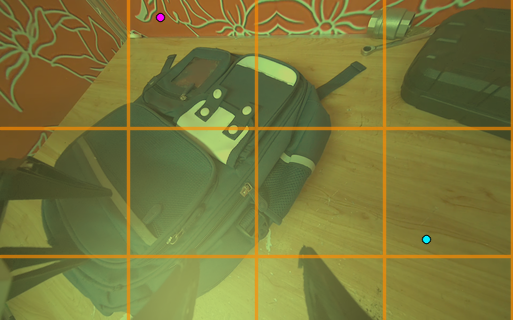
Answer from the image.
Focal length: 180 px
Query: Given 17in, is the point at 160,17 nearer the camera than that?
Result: No.
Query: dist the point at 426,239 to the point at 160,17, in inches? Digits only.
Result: 31.8
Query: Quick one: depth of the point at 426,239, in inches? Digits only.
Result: 8.5
